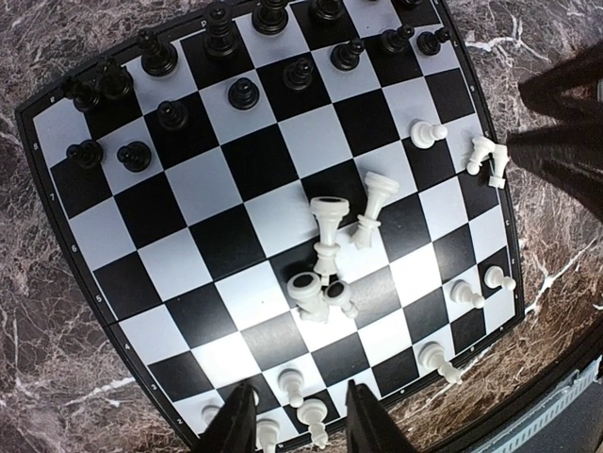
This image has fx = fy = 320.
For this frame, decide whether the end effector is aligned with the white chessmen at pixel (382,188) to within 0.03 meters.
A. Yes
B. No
B
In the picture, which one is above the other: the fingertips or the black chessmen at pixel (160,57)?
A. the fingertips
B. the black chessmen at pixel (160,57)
B
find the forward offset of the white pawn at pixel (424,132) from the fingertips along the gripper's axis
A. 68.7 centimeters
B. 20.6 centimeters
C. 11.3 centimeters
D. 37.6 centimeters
C
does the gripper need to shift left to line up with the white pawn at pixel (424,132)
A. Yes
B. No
B
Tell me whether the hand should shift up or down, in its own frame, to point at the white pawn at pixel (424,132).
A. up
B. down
A
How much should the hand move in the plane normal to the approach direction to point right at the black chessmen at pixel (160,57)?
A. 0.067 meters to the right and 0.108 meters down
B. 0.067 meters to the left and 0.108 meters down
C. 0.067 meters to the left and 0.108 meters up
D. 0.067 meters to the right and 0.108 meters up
C
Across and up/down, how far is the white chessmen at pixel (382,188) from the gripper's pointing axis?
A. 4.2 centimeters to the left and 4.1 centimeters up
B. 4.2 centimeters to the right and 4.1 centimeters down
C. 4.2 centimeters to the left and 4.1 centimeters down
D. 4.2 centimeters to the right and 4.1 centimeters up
D
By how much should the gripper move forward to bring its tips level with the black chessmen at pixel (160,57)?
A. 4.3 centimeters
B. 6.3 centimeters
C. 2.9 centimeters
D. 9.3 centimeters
D
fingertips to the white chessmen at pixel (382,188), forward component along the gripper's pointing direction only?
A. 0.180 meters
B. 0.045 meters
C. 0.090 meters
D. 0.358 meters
C
